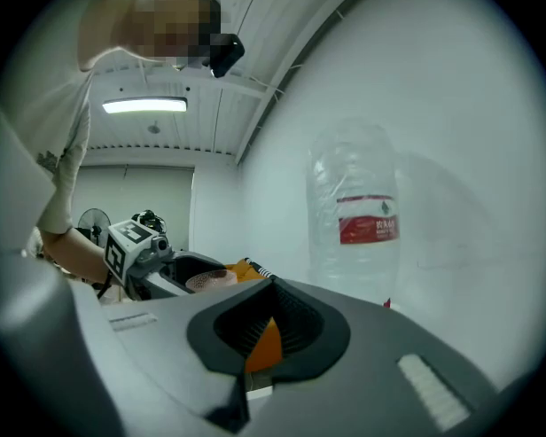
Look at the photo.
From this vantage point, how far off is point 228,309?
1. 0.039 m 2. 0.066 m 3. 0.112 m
2
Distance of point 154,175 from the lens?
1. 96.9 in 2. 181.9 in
1
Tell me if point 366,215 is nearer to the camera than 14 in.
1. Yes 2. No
1
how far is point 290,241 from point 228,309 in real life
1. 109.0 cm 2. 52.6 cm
1
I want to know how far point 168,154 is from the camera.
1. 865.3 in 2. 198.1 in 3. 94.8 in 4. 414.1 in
3
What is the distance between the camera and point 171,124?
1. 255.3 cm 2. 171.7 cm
2
